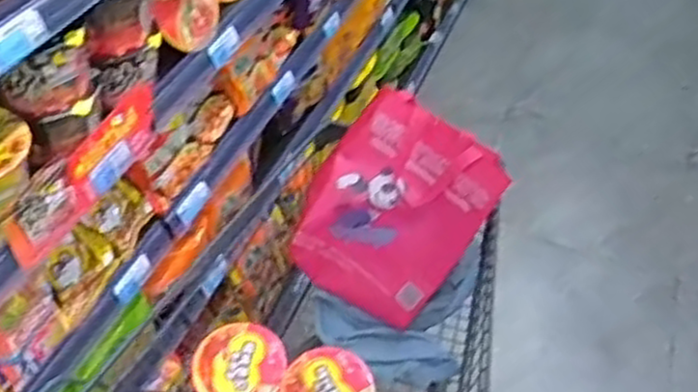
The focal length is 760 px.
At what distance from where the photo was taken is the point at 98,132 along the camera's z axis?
38.93 inches

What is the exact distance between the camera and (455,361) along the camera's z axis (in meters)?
1.334

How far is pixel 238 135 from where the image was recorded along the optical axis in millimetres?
1419

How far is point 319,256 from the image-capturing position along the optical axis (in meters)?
1.353

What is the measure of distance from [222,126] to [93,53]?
15.40 inches

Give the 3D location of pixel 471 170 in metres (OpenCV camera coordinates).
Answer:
(0.197, -0.041, 1.214)

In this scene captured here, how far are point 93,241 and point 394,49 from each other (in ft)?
5.007

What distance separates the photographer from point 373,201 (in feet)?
4.231

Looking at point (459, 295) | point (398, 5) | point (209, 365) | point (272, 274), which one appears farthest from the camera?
point (398, 5)

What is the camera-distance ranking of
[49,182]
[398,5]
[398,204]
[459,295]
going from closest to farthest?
1. [49,182]
2. [398,204]
3. [459,295]
4. [398,5]

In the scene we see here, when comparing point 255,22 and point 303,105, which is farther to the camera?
point 303,105

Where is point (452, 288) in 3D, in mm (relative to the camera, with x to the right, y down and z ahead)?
(191, 171, 1406)

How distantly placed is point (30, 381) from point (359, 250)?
559 mm

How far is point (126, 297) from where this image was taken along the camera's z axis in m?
1.162

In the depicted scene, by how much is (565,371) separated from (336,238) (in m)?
0.858

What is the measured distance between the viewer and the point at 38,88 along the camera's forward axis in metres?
0.882

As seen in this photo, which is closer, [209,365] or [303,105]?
[209,365]

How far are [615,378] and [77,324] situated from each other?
1378 millimetres

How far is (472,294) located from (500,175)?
29.5cm

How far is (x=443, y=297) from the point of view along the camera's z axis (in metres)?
1.371

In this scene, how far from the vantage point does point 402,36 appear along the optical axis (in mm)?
2490

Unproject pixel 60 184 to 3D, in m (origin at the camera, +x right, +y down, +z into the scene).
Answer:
(-0.349, -0.014, 0.915)

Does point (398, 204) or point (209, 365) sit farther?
point (398, 204)
